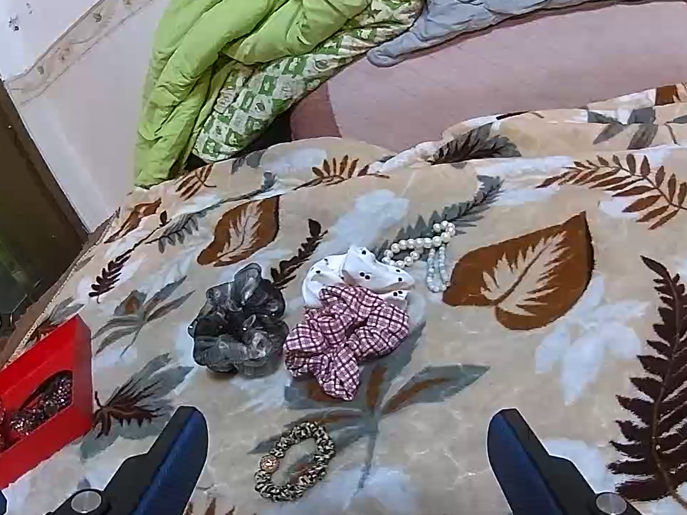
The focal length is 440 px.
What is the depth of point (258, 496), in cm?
26.7
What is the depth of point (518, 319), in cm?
31.7
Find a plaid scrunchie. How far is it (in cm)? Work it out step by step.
Location: (353, 328)
Edges: (317, 380), (375, 294)
Size in pixels = √((375 - 317)² + (380 - 294)²) = 104 px
Actual size ≈ 7.9 cm
Distance = focal length · actual size / size in pixels = 440 · 7.9 / 104 = 33.4 cm
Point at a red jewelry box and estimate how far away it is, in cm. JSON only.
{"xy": [64, 350], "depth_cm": 54.8}
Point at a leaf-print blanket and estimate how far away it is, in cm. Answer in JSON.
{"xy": [681, 279], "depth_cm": 27.1}
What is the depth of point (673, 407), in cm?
19.9
